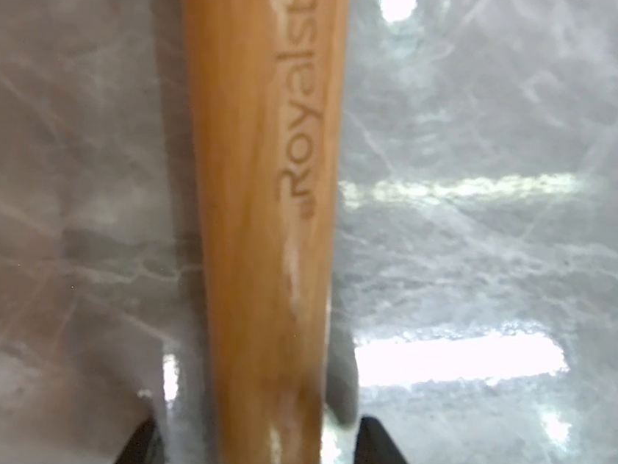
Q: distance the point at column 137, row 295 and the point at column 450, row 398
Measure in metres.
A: 0.066 metres
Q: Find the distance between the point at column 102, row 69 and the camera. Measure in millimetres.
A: 67 millimetres
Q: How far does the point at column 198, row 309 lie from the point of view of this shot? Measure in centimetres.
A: 8.7 centimetres
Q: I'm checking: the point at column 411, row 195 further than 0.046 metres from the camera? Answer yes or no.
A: Yes
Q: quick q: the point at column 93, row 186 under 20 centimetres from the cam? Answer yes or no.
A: Yes
